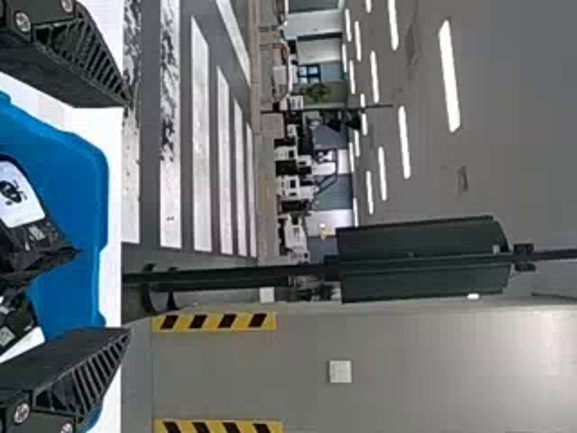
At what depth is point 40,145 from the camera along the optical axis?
40.7 centimetres

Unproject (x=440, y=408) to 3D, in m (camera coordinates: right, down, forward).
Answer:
(0.863, 1.095, 2.257)

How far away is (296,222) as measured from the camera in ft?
26.605

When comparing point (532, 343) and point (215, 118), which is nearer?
point (532, 343)

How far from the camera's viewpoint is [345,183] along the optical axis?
7978 millimetres

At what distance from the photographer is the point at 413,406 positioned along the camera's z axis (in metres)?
2.269

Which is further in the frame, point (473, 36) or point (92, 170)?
point (473, 36)

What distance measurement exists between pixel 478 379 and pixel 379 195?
5.552 meters

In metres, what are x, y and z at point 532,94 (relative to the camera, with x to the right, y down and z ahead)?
(1.785, -0.894, 2.919)

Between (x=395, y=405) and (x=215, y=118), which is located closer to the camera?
(x=395, y=405)

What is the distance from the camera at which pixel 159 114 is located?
2.765m

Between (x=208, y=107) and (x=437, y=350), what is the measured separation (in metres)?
3.105

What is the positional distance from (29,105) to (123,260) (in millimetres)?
1849

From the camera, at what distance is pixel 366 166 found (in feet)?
25.102

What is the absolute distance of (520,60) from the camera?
305.8 centimetres

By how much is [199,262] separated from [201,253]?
0.311 feet

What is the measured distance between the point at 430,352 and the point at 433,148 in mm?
3680

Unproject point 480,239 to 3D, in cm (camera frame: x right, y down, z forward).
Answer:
(81.7, 9.6, 170.3)

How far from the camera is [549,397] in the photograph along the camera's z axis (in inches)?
87.22

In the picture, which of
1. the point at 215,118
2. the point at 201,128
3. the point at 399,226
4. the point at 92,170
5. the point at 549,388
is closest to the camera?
the point at 92,170

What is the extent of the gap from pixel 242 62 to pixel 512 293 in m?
5.025

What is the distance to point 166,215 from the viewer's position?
2.809 meters

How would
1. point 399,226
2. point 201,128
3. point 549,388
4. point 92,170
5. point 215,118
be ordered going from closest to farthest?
point 92,170 < point 399,226 < point 549,388 < point 201,128 < point 215,118
